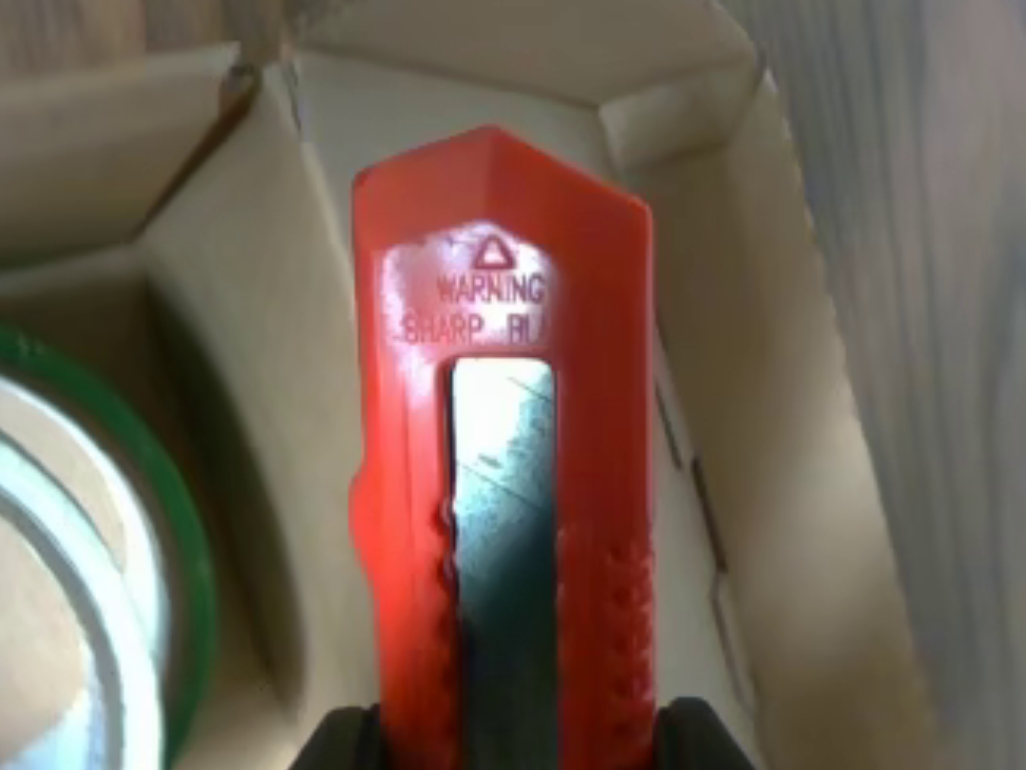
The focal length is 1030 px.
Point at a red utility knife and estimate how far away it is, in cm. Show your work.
Location: (498, 239)
Opposite edges: (362, 554), (650, 552)
Apparent span = sqrt((650 - 362)**2 + (554 - 552)**2) = 288 px
Actual span ~ 2.3 cm
Distance from the camera = focal length * actual span / apparent span = 1030 * 2.3 / 288 = 8.2 cm
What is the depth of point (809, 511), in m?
0.239
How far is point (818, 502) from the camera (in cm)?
23.9
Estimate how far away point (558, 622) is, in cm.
7.9
